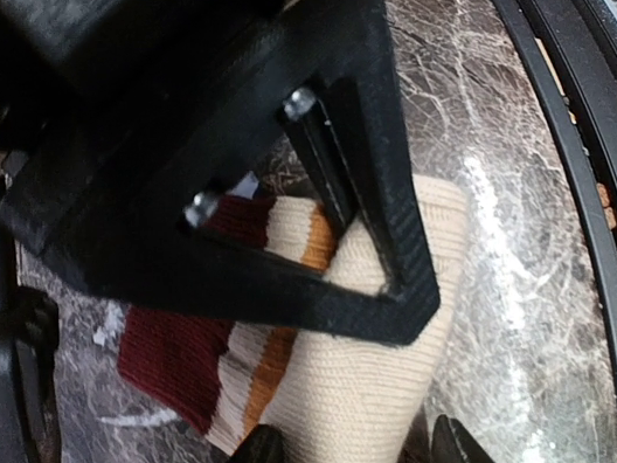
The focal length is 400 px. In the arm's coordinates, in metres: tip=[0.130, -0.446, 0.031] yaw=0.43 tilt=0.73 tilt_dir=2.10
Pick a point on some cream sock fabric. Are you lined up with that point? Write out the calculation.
Cream sock fabric: pixel (344, 406)
Going straight down, the gripper lands at: (357, 436)
Gap right in the picture ~ -0.003 m
Gap up in the picture ~ 0.009 m
Picture right, in the arm's axes = (cos(yaw), sin(yaw)) = (cos(0.43), sin(0.43)) = (0.909, 0.417)
Picture up, in the arm's axes = (-sin(yaw), cos(yaw)) = (-0.417, 0.909)
Move = gap right * picture right + gap up * picture up = -0.003 * (0.909, 0.417) + 0.009 * (-0.417, 0.909) = (-0.006, 0.007) m
New position = tip + move = (0.130, -0.446) + (-0.006, 0.007) = (0.124, -0.439) m
Distance to move = sqrt((-0.006)**2 + 0.007**2) = 0.009 m
Lined up (within 0.02 m)? 0.009 < 0.02, so yes
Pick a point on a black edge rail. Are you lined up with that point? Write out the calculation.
Black edge rail: pixel (609, 275)
Going straight down, the gripper lands at: (357, 436)
Gap right in the picture ~ 0.082 m
Gap up in the picture ~ 0.040 m
Picture right, in the arm's axes = (cos(yaw), sin(yaw)) = (cos(0.43), sin(0.43)) = (0.909, 0.417)
Picture up, in the arm's axes = (-sin(yaw), cos(yaw)) = (-0.417, 0.909)
Move = gap right * picture right + gap up * picture up = 0.082 * (0.909, 0.417) + 0.040 * (-0.417, 0.909) = (0.058, 0.071) m
New position = tip + move = (0.130, -0.446) + (0.058, 0.071) = (0.188, -0.375) m
Distance to move = sqrt(0.058**2 + 0.071**2) = 0.092 m
Lined up (within 0.02 m)? 0.092 >= 0.02, so no
